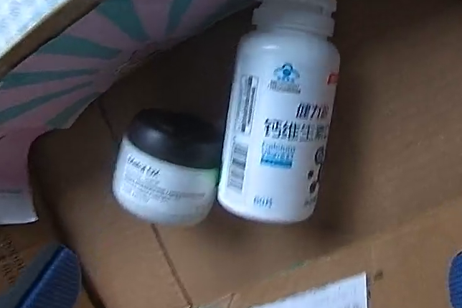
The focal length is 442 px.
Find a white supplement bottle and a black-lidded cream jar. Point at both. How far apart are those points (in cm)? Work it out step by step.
White supplement bottle: at (281, 108), depth ≈ 18.4 cm
Black-lidded cream jar: at (165, 166), depth ≈ 20.0 cm
Offset in the image plane ≈ 5.9 cm
Depth offset = 20.0 - 18.4 = 1.6 cm
Total distance = sqrt(offset in the image plane^2 + depth offset^2) = sqrt(5.9^2 + 1.6^2) = 6.1 cm
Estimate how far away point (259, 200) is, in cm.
19.1
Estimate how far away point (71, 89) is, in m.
0.221
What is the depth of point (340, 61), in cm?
21.3
